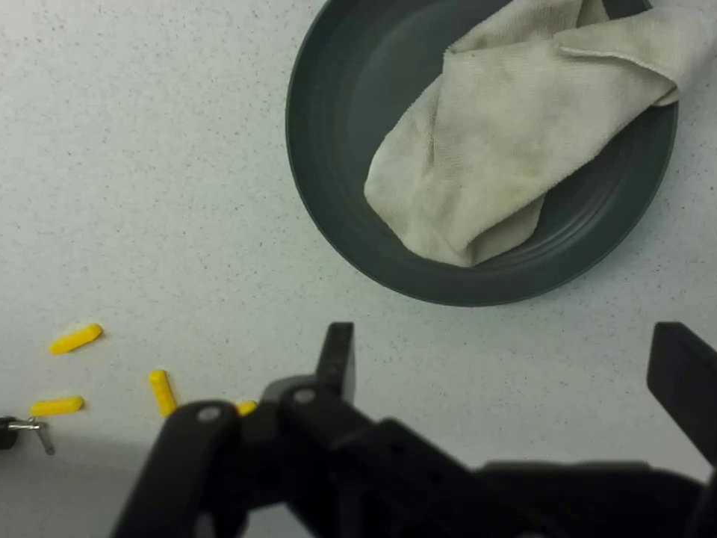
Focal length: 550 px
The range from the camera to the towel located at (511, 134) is 36.9 cm.
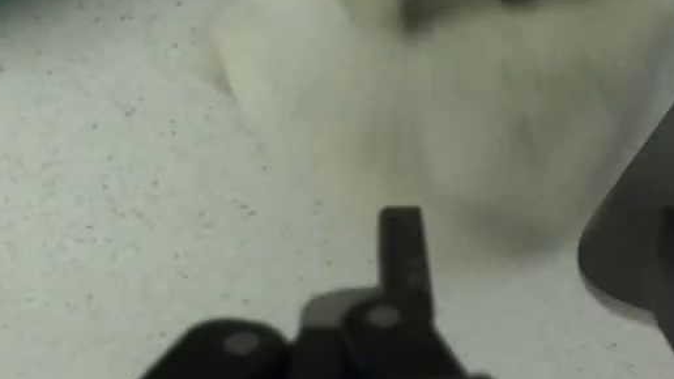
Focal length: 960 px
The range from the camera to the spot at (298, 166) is 33.3 cm.
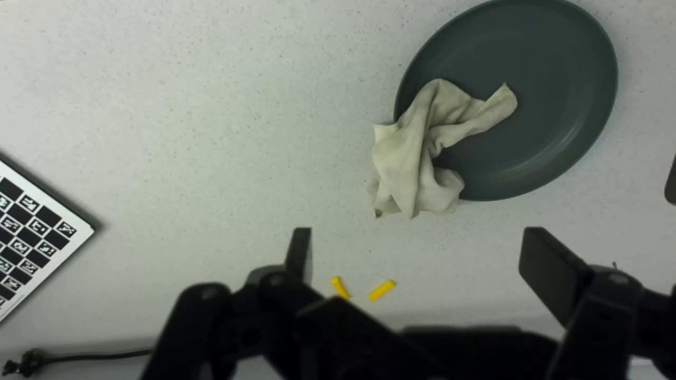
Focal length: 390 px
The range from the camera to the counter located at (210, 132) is 51.4 cm.
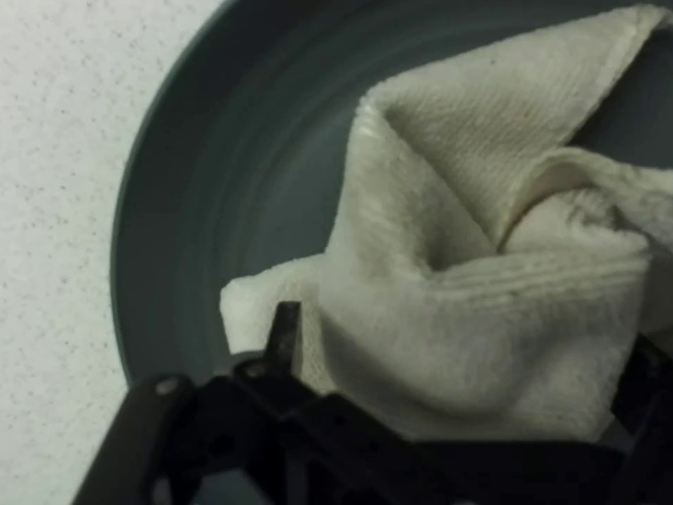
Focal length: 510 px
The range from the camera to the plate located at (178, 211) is 18.4 cm.
